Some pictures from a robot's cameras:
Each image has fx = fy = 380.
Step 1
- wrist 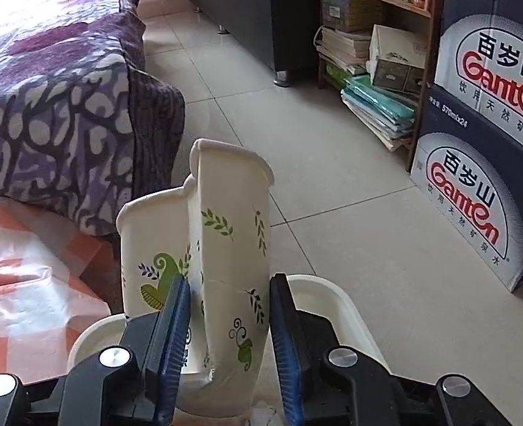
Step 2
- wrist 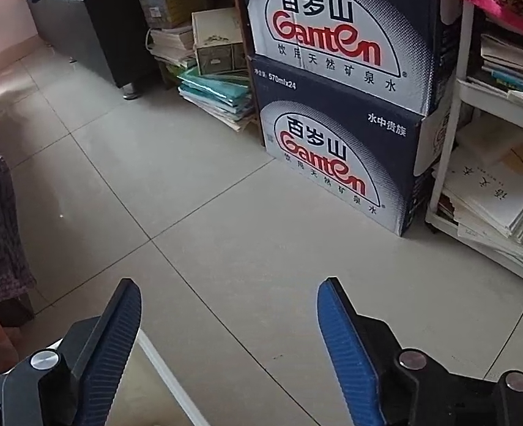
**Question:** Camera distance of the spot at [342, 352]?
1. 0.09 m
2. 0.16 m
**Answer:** 1

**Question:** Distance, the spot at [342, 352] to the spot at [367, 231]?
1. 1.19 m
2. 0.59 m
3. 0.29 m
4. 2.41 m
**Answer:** 2

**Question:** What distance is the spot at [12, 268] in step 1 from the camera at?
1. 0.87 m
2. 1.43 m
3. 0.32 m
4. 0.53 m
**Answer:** 3

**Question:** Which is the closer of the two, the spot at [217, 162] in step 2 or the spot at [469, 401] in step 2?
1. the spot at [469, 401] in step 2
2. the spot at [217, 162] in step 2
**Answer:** 1

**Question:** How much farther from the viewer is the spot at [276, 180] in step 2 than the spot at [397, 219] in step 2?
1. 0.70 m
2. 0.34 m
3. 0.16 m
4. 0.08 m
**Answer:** 3

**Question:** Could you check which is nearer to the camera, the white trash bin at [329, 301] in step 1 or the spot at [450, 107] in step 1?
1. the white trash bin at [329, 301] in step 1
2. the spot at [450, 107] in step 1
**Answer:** 1

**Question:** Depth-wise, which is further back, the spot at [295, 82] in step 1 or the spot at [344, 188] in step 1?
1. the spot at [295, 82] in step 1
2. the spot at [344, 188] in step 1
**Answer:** 1

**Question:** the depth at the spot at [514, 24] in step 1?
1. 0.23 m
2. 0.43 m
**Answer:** 2

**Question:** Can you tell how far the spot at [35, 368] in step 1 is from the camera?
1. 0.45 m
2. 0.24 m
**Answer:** 2

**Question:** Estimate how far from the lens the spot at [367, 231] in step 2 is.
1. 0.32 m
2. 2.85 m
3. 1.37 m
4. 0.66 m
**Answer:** 4

